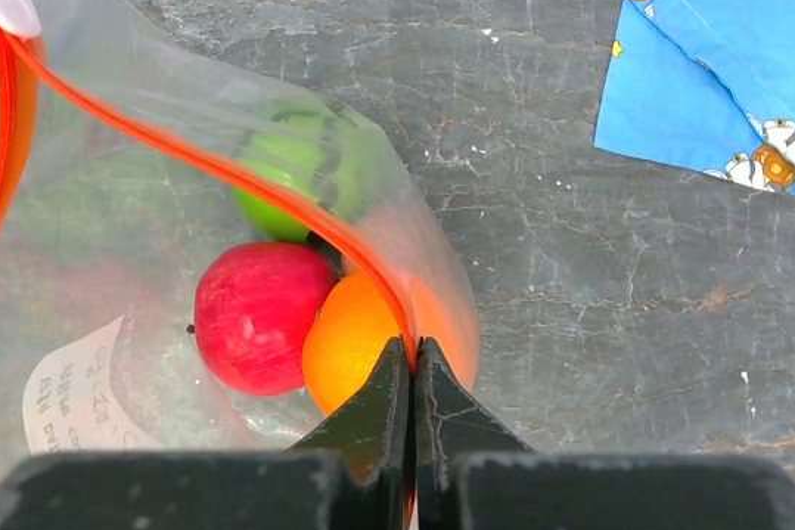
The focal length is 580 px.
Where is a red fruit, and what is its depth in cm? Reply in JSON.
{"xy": [261, 293], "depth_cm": 26.5}
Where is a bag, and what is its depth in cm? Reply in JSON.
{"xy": [58, 306], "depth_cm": 35.0}
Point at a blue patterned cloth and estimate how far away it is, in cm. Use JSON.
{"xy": [752, 45], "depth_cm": 38.6}
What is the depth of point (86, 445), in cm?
35.0
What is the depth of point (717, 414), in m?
0.389
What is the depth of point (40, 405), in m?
0.348
